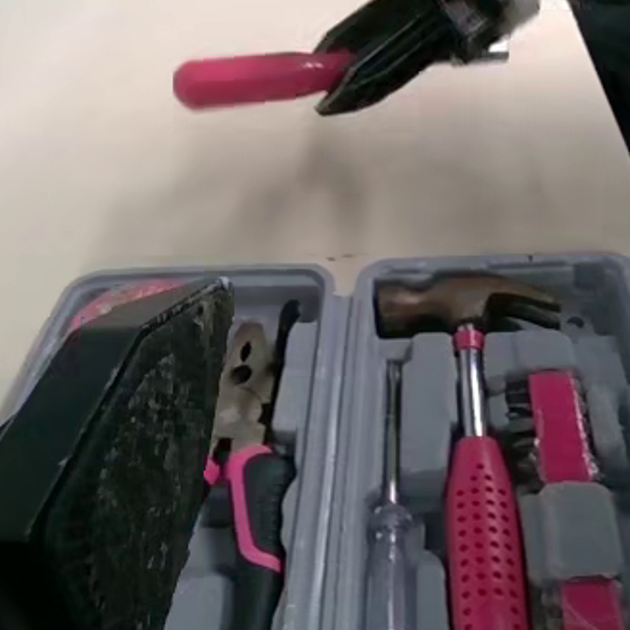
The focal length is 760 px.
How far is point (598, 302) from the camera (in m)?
0.313
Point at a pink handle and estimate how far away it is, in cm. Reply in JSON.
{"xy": [289, 75], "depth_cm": 34.9}
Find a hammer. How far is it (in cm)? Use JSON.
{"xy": [460, 302], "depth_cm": 30.2}
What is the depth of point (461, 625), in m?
0.211
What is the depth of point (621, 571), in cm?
21.7
